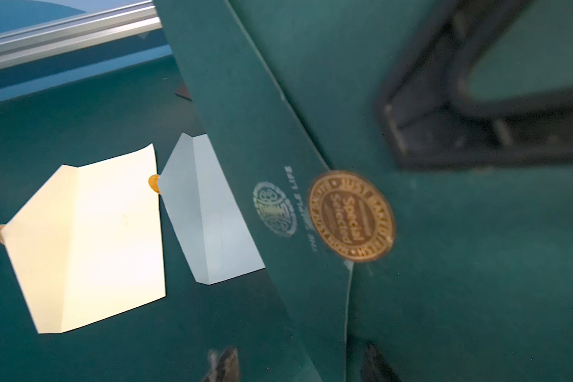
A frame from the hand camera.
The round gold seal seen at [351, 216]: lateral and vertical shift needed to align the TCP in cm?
1.4 cm to the right and 5.5 cm up

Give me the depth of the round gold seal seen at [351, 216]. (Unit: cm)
roughly 6.8 cm

